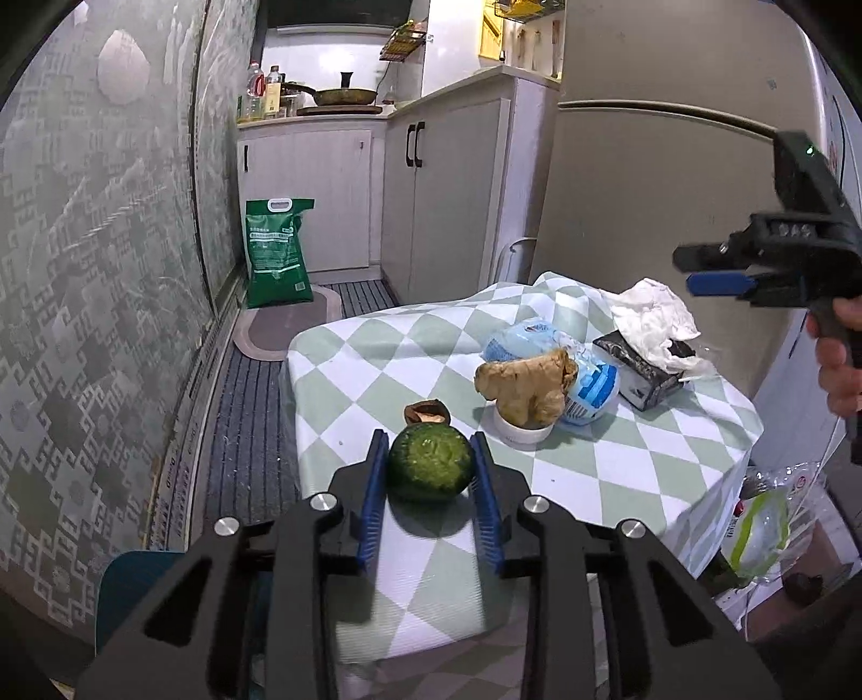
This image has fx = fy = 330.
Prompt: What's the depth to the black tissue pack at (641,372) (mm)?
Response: About 161mm.

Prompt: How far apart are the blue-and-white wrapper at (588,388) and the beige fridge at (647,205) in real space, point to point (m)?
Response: About 0.290m.

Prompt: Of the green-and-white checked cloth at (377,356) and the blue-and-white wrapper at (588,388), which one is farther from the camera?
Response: The green-and-white checked cloth.

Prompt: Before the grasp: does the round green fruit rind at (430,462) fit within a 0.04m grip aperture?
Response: Yes.

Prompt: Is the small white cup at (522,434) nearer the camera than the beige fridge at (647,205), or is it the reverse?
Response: The small white cup.

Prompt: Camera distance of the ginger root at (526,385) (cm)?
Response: About 14.4cm.

